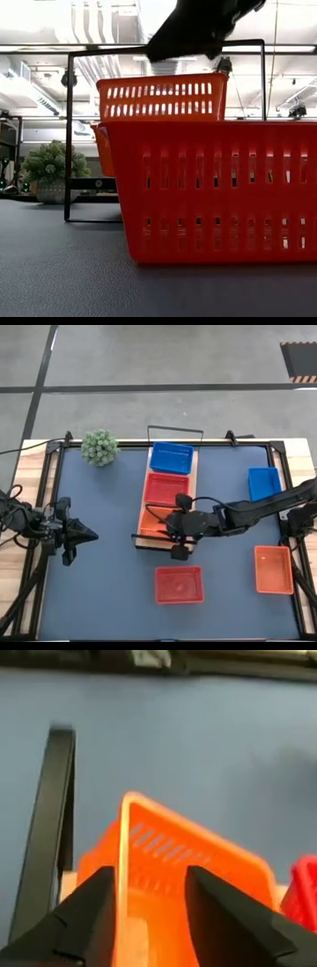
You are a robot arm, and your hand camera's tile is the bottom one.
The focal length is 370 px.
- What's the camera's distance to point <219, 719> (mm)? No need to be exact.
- 481 mm.
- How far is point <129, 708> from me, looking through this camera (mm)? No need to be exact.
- 457 mm.
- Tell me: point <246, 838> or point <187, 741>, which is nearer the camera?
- Point <246, 838>.
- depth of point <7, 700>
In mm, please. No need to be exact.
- 423 mm.
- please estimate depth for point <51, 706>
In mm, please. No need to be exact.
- 431 mm.
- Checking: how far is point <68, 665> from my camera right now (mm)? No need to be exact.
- 473 mm.
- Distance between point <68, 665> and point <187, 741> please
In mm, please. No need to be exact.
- 185 mm.
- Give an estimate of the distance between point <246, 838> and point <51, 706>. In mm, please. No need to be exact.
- 265 mm.
